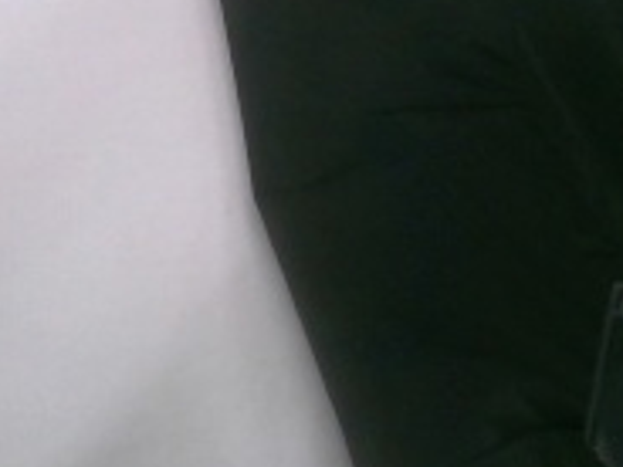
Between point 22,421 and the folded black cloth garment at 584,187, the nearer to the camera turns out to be point 22,421.
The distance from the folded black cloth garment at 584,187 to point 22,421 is 16 cm.
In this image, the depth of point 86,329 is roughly 16 cm.
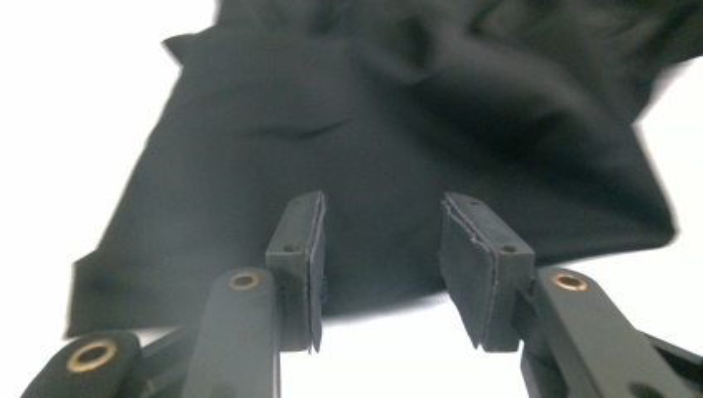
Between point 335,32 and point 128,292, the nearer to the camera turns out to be point 128,292.
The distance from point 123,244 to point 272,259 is 12 cm.
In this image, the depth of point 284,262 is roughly 7 cm.
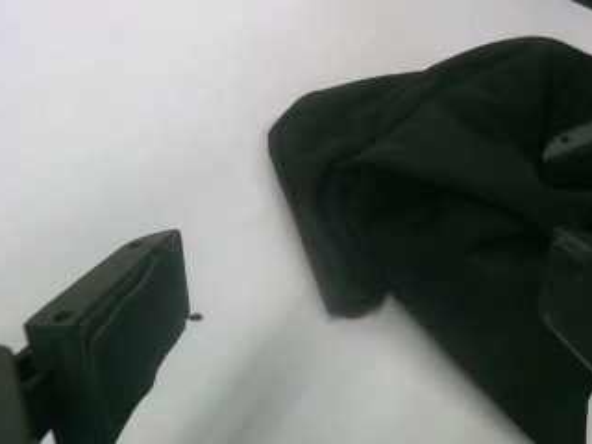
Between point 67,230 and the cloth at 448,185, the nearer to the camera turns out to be the cloth at 448,185.
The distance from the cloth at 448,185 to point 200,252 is 11 cm.
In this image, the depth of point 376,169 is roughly 17 cm.
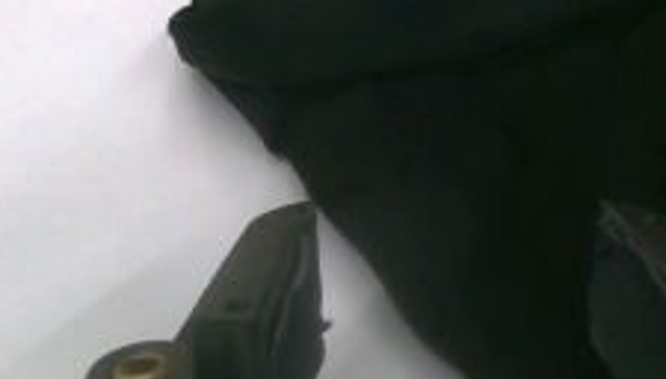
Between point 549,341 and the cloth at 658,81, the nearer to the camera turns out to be point 549,341.
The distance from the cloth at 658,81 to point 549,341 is 10 cm.
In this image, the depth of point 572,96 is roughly 17 cm.
